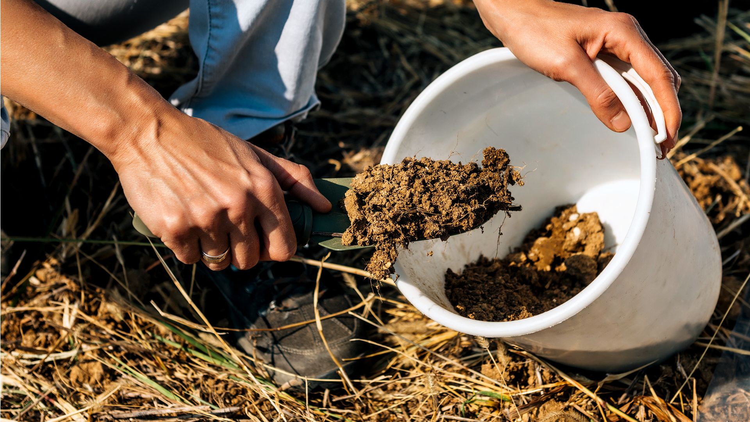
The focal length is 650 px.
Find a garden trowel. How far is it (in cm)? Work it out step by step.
Pixel: (316, 219)
Edge pixels: (133, 225), (520, 207)
Span in pixels = √((520 - 133)² + (225 - 207)²) = 387 px
Physical span ≈ 28.9 cm
Depth = focal length · physical span / span in pixels = 650 · 28.9 / 387 = 48.5 cm
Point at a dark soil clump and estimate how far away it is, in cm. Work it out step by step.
Pixel: (424, 202)
Edge pixels: (341, 238), (520, 173)
Span in pixels = √((520 - 341)² + (238 - 173)²) = 190 px
Physical span ≈ 14.0 cm
Depth = focal length · physical span / span in pixels = 650 · 14.0 / 190 = 47.9 cm
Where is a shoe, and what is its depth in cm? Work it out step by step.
Pixel: (286, 308)
Edge pixels: (199, 267), (356, 370)
Span in pixels = √((356 - 199)² + (370 - 267)²) = 188 px
Physical span ≈ 18.3 cm
Depth = focal length · physical span / span in pixels = 650 · 18.3 / 188 = 63.3 cm
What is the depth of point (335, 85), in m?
0.89
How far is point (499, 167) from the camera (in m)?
0.51
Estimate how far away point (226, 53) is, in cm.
57.7
